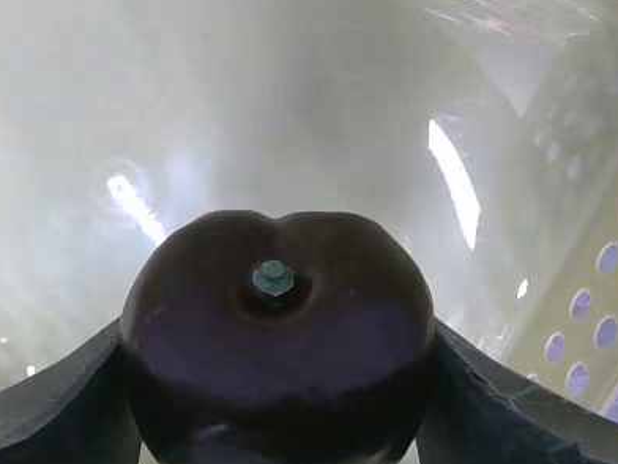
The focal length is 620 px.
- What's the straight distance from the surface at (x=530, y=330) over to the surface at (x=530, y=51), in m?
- 0.082 m
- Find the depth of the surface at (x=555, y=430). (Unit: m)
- 0.079 m
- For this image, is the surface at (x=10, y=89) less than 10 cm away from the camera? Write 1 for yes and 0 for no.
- 0
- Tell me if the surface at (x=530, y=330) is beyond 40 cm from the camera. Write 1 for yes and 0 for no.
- 0
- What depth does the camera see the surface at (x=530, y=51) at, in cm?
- 17.0 cm
